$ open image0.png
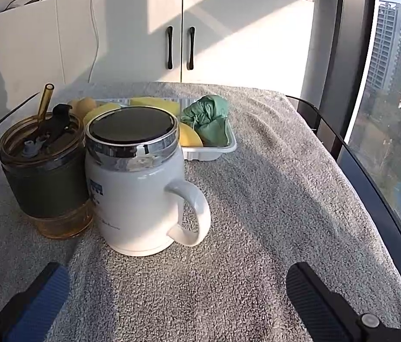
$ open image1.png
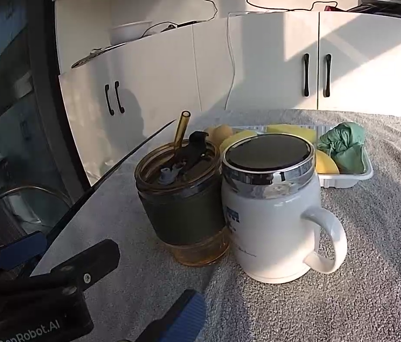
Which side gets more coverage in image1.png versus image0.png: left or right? left
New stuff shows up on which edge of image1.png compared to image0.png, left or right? left
